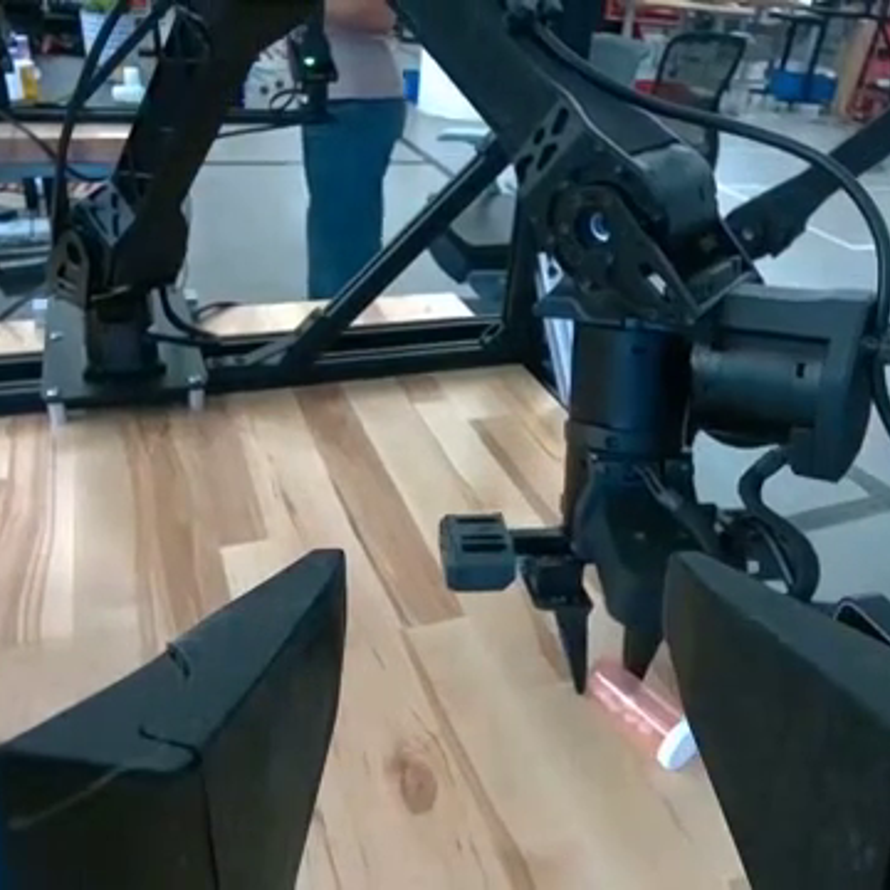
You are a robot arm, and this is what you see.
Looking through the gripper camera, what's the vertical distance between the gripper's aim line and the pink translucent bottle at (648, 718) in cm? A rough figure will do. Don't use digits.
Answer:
down: twenty-two centimetres
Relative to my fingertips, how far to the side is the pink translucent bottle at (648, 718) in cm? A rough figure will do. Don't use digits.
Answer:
right: ten centimetres
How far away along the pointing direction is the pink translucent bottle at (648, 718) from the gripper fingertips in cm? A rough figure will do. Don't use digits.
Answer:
twenty-six centimetres
